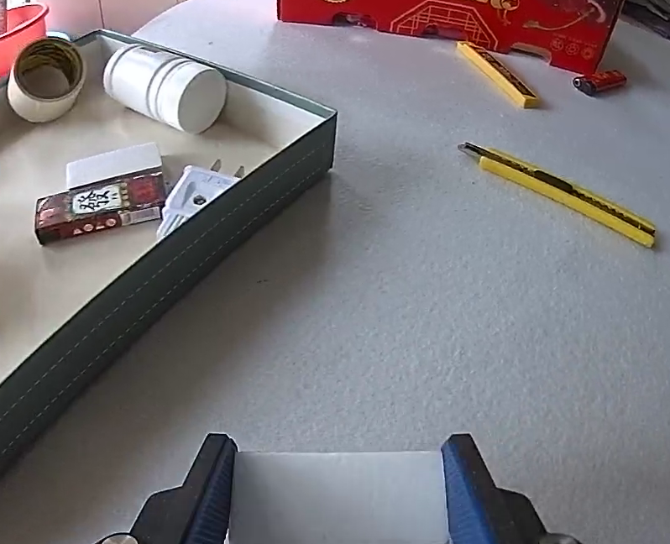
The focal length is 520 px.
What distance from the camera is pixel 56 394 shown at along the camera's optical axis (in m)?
0.16

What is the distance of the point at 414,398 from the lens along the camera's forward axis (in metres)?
0.19

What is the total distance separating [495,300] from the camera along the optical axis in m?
0.22

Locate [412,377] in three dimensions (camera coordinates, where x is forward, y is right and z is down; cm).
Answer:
(19.4, 3.0, 4.0)

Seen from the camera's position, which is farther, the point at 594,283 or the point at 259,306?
the point at 594,283

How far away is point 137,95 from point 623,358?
11.19 inches

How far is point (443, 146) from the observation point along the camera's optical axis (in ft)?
0.98

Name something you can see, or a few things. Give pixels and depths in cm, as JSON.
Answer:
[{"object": "flat white block", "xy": [341, 505], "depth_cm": 10.4}, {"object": "yellow blade case", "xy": [497, 74], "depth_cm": 36.2}, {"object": "red lighter", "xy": [599, 83], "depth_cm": 38.1}, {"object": "white jar", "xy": [165, 87], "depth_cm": 25.2}, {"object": "dark green tray", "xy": [149, 292], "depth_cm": 18.6}, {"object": "small dark red box", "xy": [97, 208], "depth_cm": 21.9}]

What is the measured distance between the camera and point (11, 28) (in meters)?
1.23

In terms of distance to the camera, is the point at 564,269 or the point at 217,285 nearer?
the point at 217,285

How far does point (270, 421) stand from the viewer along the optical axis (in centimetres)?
17.7

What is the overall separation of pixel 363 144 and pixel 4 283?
0.20m

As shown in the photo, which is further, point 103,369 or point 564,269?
point 564,269

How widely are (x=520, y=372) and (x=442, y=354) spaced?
34mm

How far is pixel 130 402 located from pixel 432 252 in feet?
0.49

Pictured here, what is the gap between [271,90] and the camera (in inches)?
10.29

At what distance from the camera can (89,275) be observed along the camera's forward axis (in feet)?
0.68

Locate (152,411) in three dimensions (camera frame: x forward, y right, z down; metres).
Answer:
(0.175, -0.067, 0.050)
